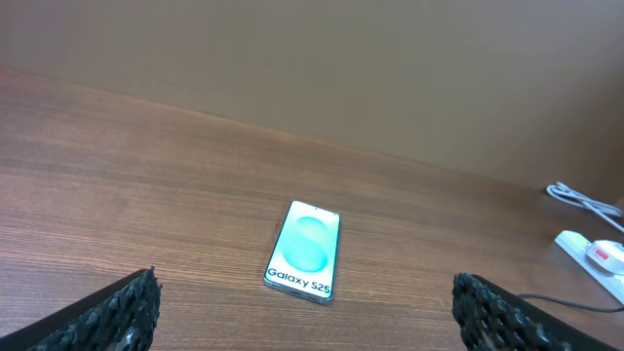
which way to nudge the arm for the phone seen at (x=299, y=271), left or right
left

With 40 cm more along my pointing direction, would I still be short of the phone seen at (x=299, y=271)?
no

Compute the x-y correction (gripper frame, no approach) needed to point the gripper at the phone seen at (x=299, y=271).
left: 1.3 cm, then down: 15.6 cm

